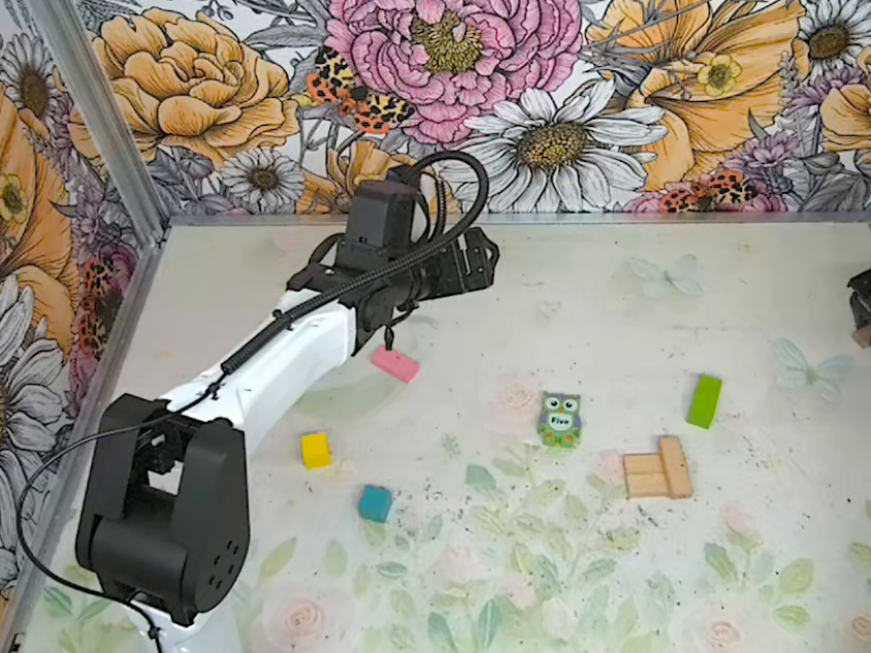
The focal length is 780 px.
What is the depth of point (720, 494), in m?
0.94
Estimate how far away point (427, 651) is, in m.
0.83
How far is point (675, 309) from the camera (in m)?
1.13
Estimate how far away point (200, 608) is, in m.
0.50
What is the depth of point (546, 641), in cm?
84.1
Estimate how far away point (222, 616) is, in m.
0.58
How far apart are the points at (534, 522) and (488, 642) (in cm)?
14.4
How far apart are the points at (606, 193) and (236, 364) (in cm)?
81.0
